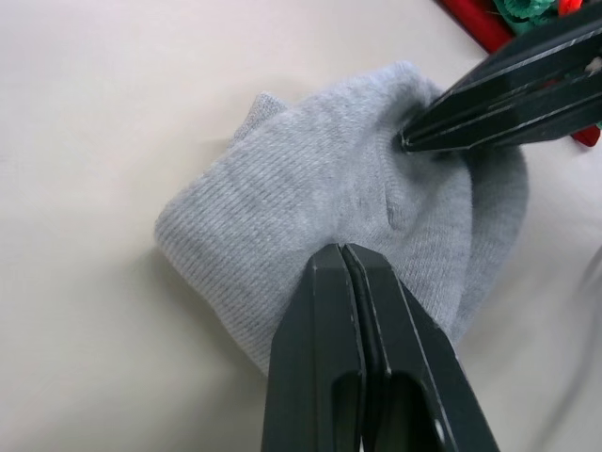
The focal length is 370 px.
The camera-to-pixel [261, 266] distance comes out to 3.0 inches.
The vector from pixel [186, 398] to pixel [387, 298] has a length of 2.0 inches.
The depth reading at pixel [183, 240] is 2.9 inches.
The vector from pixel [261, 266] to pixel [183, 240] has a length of 0.6 inches.
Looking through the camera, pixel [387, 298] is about 2.7 inches away.
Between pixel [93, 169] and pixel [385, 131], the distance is 3.2 inches.
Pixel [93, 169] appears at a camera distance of 3.6 inches.
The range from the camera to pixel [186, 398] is 3.3 inches.
